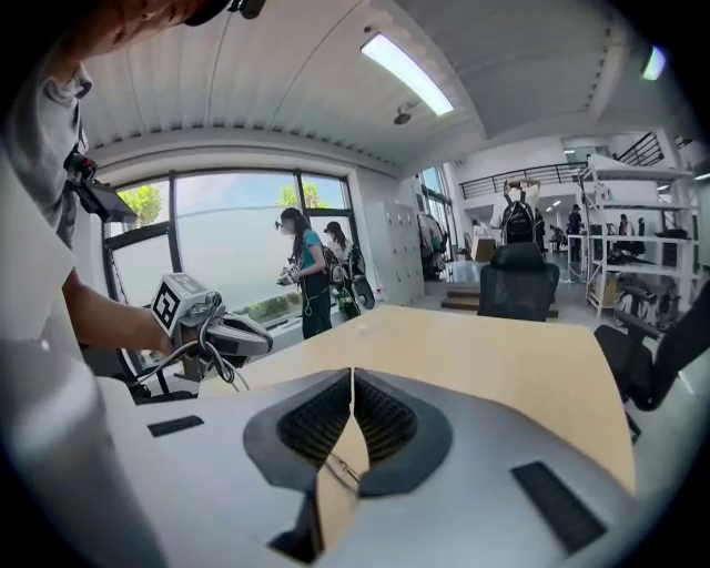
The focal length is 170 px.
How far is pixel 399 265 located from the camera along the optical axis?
2495 millimetres

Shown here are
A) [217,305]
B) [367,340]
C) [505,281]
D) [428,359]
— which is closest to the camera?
[217,305]

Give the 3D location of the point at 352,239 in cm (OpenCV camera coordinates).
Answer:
(-2.8, -80.9, 278.7)

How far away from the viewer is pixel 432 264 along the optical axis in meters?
3.384

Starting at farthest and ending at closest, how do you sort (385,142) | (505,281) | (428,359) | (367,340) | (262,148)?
(385,142) → (262,148) → (505,281) → (367,340) → (428,359)

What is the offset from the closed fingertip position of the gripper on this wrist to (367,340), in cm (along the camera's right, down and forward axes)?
(6.0, 15.0, 51.4)

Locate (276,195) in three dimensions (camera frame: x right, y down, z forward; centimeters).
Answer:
(-105.2, -124.2, 201.3)

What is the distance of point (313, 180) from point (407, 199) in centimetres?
199.6

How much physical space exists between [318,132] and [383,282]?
2.334 meters

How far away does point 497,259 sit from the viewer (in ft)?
2.816

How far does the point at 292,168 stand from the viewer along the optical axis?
6.525 ft

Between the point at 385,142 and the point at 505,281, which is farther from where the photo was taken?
the point at 385,142

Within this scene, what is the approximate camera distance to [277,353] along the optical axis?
0.616 meters

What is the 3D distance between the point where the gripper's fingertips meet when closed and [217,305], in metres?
0.255

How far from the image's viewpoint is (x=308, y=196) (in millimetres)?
2293

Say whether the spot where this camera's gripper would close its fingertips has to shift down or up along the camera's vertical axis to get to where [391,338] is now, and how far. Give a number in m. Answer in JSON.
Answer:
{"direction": "down", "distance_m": 0.140}

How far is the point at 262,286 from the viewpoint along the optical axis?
6.695 ft

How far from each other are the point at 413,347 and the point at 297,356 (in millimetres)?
409

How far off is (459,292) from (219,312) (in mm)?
2830

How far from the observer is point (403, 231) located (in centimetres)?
249.2

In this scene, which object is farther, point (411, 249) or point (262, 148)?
point (411, 249)

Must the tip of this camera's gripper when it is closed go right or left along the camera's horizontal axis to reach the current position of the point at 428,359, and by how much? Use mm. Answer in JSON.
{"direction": "right", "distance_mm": 220}

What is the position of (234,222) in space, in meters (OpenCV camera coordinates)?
(-1.468, -0.793, 1.742)

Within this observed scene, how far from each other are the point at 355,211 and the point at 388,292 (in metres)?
1.451

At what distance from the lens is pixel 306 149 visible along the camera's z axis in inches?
69.31

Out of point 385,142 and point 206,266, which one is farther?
point 385,142

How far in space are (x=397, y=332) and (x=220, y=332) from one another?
1.889 feet
